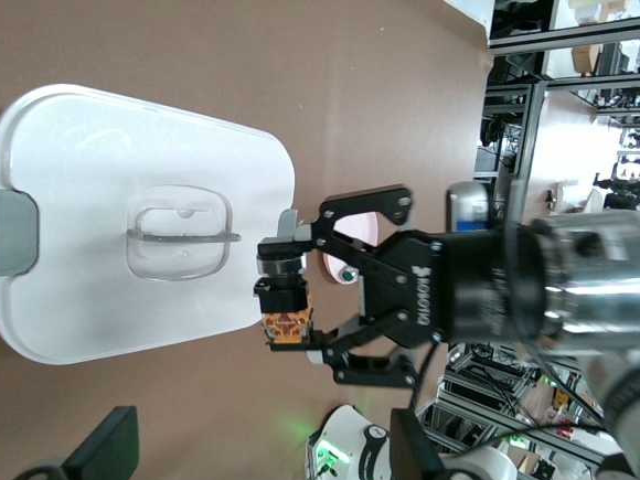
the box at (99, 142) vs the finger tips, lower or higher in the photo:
higher
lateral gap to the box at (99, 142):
15 cm left
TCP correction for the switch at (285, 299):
1 cm right / 3 cm up
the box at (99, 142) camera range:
36 cm
